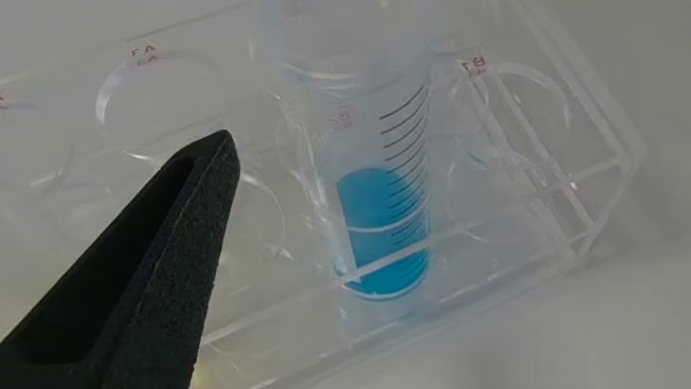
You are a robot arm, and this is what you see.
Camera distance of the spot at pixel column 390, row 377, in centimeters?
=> ~21.3 cm.
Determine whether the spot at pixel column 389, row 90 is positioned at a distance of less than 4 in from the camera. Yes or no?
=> No.
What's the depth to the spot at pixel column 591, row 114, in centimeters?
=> ~25.1 cm.
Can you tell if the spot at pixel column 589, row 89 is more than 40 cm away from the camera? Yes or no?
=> No.
